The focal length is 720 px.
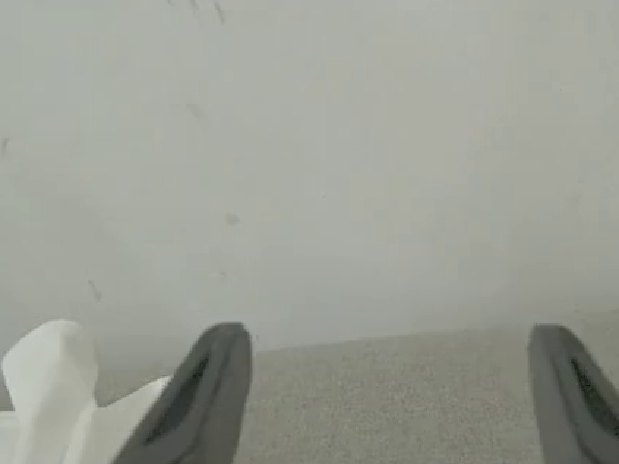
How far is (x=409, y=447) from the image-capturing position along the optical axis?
0.34m

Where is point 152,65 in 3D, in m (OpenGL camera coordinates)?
(-0.108, 0.116, -0.541)

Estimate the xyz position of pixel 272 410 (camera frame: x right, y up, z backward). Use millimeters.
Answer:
(-21, -102, -407)

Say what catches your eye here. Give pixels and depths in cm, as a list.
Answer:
- white wall (398,22): 51.8 cm

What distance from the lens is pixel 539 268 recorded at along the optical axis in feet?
1.84

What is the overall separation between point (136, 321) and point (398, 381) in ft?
0.90

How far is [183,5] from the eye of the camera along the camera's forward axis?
0.53 m

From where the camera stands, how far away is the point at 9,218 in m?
0.59

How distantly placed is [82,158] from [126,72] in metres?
0.07

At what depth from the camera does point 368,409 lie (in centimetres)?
38.8

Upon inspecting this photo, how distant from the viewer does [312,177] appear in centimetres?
55.5

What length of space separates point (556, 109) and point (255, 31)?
0.729ft

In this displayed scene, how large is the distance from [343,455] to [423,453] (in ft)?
0.13

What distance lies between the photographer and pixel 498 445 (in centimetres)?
33.2

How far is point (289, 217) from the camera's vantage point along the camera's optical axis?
566mm
